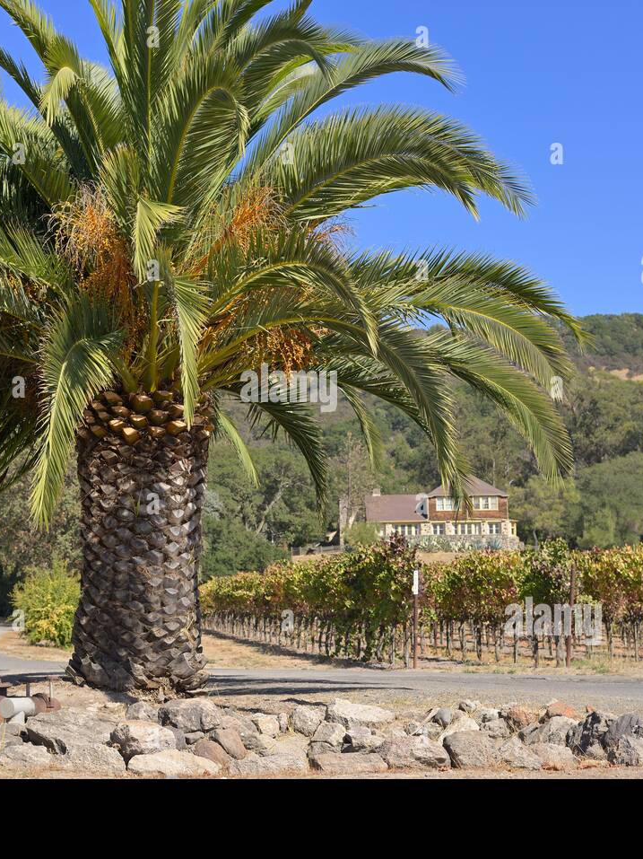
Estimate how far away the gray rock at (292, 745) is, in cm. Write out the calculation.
Edge pixels: (275, 743), (307, 748)
Actual size ≈ 31.9 cm
Apparent size = √((307 − 275)² + (748 − 743)²) = 32 px
Focal length ≈ 1060 px
Depth = focal length × actual size ÷ apparent size = 1060 × 31.9 ÷ 32 = 1056.7 cm
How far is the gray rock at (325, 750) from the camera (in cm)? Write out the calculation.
Edge pixels: (307, 755), (339, 749)
Actual size ≈ 31.4 cm
Apparent size = √((339 − 307)² + (755 − 749)²) = 33 px
Depth = focal length × actual size ÷ apparent size = 1060 × 31.4 ÷ 33 = 1008.6 cm
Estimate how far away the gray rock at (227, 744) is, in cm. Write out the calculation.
Edge pixels: (216, 728), (245, 757)
Actual size ≈ 38.1 cm
Apparent size = √((245 − 216)² + (757 − 728)²) = 41 px
Depth = focal length × actual size ÷ apparent size = 1060 × 38.1 ÷ 41 = 985.0 cm
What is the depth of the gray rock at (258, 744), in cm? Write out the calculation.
Edge pixels: (241, 739), (274, 746)
Actual size ≈ 32.0 cm
Apparent size = √((274 − 241)² + (746 − 739)²) = 34 px
Depth = focal length × actual size ÷ apparent size = 1060 × 32.0 ÷ 34 = 997.6 cm
